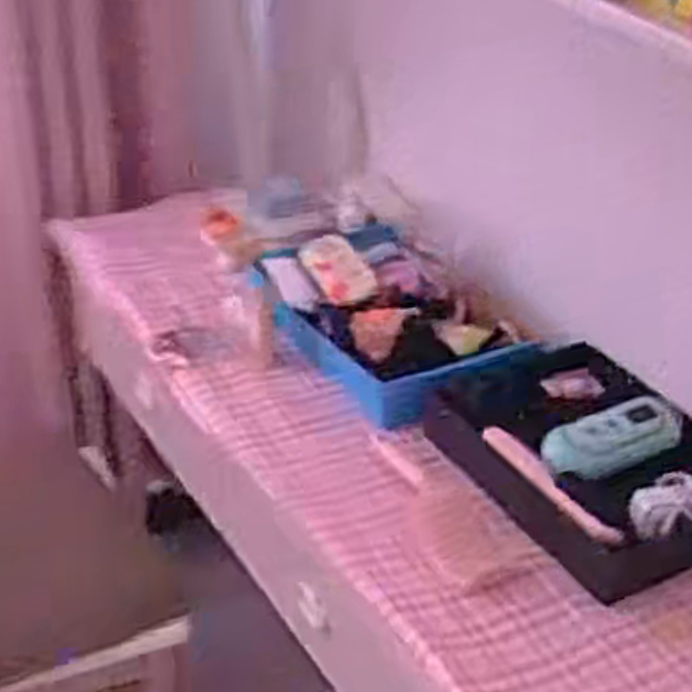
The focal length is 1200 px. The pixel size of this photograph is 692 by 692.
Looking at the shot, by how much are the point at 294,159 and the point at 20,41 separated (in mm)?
395

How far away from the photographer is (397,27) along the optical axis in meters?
1.619

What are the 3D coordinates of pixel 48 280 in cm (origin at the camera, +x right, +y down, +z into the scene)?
(-42.8, -9.3, 179.4)

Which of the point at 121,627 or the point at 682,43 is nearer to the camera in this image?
the point at 682,43

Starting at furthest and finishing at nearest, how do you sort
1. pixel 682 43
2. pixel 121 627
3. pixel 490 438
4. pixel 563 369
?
pixel 121 627 → pixel 563 369 → pixel 490 438 → pixel 682 43

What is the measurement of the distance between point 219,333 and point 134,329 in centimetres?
10.0

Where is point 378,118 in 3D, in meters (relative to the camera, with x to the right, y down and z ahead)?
(0.046, -0.312, 1.682)

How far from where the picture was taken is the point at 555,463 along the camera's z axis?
1.178 m

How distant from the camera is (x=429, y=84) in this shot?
161.4cm

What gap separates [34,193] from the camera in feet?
5.733

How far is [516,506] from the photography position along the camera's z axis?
1.157m

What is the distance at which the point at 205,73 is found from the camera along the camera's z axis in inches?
74.24

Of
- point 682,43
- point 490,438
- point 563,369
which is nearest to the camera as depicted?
point 682,43

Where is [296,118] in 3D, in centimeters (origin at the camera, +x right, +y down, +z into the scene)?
(-6.9, -32.4, 175.4)

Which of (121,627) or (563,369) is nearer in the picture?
(563,369)

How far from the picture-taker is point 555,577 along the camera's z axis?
109.5 centimetres

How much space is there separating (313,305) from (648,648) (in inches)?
22.49

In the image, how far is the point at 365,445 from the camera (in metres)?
1.234

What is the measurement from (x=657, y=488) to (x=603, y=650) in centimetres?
18.1

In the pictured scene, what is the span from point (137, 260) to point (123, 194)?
31.0 centimetres

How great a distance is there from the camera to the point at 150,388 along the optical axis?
4.950ft

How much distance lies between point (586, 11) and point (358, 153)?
0.758m

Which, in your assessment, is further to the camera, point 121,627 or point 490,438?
point 121,627
